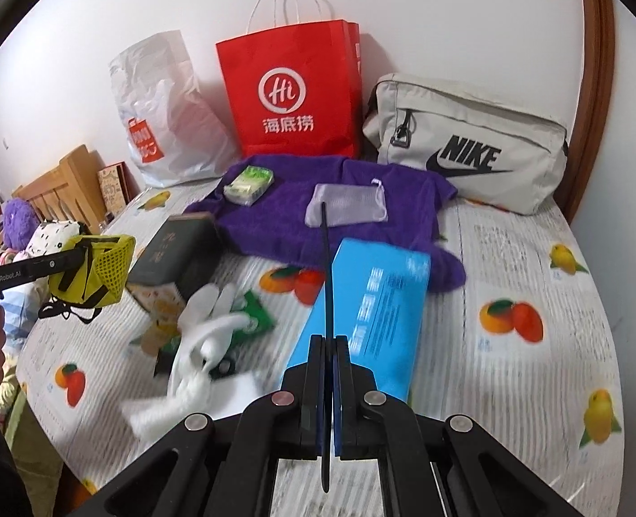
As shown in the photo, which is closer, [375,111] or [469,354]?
[469,354]

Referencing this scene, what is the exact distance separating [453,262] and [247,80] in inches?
17.16

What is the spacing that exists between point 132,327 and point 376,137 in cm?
47.0

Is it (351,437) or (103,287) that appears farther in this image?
(103,287)

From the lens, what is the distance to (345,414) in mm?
70

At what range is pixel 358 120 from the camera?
455 mm

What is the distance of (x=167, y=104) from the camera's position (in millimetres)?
382

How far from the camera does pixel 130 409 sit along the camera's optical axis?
19.6 centimetres

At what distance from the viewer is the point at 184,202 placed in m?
0.479

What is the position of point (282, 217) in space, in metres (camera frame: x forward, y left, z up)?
(0.390, 0.050, 0.058)

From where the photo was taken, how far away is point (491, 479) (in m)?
0.043

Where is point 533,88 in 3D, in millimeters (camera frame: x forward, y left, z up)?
(349, -425, 353)

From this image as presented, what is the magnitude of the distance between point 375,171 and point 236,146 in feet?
0.986

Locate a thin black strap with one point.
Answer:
(327,282)

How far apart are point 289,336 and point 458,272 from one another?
193mm

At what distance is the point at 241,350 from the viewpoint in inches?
10.07

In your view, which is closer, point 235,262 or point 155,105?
point 235,262

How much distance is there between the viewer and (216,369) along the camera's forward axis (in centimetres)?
23.1
